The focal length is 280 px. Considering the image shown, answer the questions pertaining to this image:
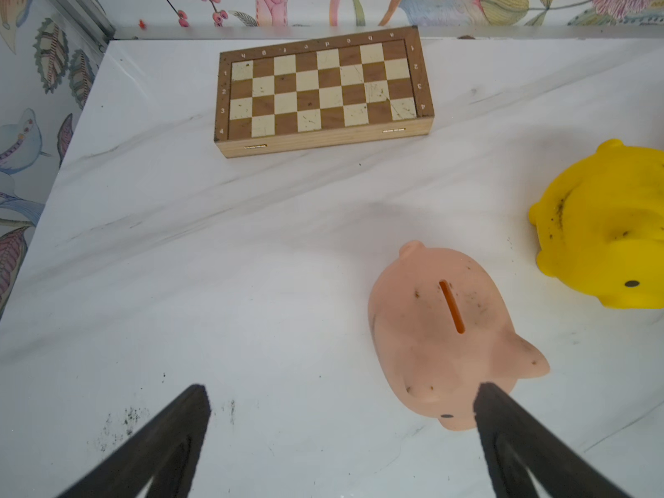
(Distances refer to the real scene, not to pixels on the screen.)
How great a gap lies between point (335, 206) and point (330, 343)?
0.434ft

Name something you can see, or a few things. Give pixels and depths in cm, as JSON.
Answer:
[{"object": "chessboard", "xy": [323, 92], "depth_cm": 30.7}]

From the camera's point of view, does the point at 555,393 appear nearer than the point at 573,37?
Yes

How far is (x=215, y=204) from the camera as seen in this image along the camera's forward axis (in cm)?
32.0

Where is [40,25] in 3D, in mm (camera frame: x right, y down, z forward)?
(-386, -277, 379)

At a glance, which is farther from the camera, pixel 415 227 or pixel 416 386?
pixel 415 227

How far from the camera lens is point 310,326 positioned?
0.897 feet

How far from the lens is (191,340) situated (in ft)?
0.931

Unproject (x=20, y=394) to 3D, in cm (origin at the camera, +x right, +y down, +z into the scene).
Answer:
(-30.5, 13.3, 29.1)

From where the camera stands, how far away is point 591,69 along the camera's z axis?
1.021 ft

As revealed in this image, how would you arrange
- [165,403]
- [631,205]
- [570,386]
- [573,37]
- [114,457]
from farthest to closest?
[573,37], [165,403], [570,386], [631,205], [114,457]

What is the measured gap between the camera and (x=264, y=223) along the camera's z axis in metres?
0.306

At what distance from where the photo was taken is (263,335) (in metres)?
0.276

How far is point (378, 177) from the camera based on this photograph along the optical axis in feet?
1.004

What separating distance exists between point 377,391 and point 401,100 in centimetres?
27.5

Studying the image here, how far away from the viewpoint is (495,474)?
85 millimetres

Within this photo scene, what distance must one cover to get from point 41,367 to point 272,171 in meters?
0.298

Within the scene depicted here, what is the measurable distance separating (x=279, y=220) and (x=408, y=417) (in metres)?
0.217
